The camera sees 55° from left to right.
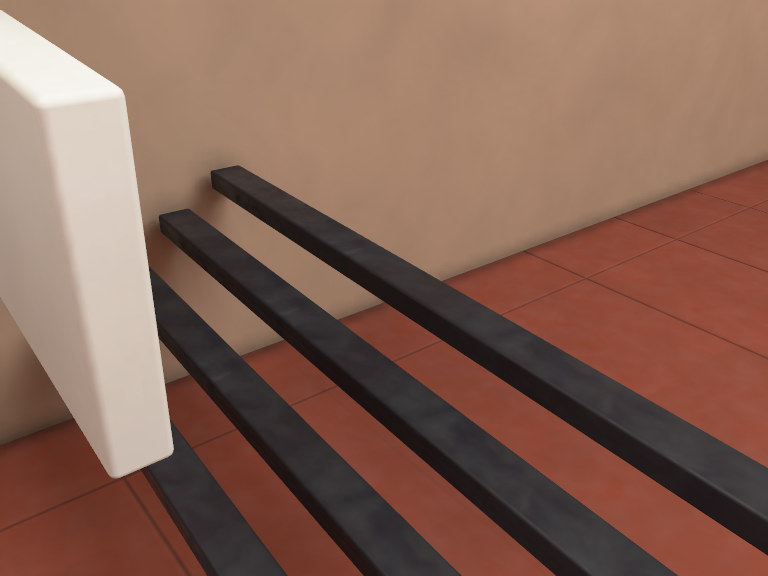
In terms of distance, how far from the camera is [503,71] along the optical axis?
1.466 meters

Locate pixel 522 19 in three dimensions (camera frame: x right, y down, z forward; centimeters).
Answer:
(27.2, -52.7, 144.6)

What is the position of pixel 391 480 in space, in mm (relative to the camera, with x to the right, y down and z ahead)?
(11, 271, 1036)

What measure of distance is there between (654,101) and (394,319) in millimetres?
921

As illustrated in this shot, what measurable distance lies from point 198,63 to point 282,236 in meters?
0.328

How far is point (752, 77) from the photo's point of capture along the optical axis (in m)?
2.082

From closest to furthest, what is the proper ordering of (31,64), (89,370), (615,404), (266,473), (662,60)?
1. (31,64)
2. (89,370)
3. (615,404)
4. (266,473)
5. (662,60)

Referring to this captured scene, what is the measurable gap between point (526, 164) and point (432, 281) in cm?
90.4

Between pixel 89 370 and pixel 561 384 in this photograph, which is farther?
pixel 561 384

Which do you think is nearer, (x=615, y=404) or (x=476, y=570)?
(x=615, y=404)

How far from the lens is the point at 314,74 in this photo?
1.202 metres

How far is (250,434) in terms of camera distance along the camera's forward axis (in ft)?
2.419

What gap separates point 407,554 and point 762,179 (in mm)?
1996

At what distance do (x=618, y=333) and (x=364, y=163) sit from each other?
1.879 ft

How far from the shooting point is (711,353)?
1328 millimetres

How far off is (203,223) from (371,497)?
0.563 metres

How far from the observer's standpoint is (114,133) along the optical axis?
33.1cm

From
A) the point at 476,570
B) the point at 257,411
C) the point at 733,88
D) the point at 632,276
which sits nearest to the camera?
the point at 257,411

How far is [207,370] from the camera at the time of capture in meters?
0.817

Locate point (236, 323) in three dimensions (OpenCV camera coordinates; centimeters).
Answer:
(-25.8, 6.2, 128.9)

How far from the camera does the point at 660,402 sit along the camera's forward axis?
1197 millimetres

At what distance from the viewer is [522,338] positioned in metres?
0.685

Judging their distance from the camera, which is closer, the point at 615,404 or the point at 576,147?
the point at 615,404
